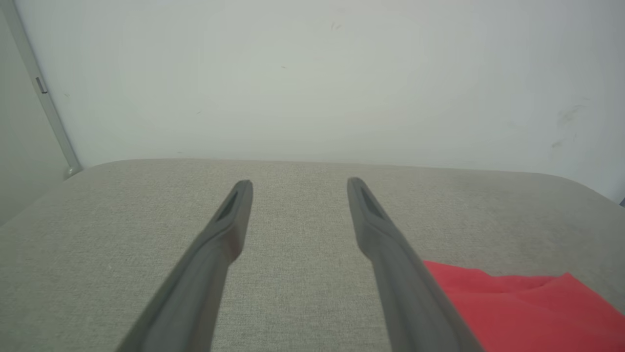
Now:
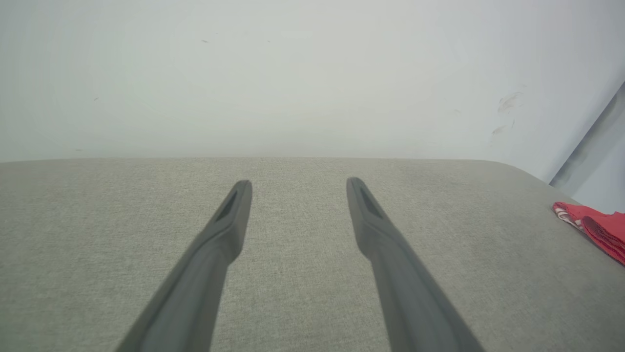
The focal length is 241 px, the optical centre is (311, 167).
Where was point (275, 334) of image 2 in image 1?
[358, 285]
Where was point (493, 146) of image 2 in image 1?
[552, 160]
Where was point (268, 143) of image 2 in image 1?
[328, 152]
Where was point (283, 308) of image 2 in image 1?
[362, 269]
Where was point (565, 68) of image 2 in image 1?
out of view
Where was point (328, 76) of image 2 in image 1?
[385, 93]
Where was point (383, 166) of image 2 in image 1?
[436, 174]
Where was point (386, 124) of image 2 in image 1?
[439, 136]
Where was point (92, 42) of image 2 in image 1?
[201, 71]
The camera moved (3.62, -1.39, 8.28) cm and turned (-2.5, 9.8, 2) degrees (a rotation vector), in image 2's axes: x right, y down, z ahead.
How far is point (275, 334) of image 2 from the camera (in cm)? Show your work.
Same point in image 1: (358, 285)
Lens distortion: small
Corrected for the turn = (358, 285) rotated by (2.5, -9.8, -2) degrees = (319, 269)
Shift in y = 269 - 334 = -65 px
Pixels from centre = 269 - 167 = 102 px
Depth = (focal length · move down - pixels from centre · move ahead) / shift = (241 · (-1.39) - 102 · 8.28) / (-65) = (-334.99 - 844.56) / (-65) = -1179.55 / (-65) = 18.1 cm
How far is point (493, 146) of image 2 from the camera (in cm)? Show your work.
Same point in image 1: (552, 160)
Lens distortion: too large to triangulate
Depth ≈ 78.8 cm
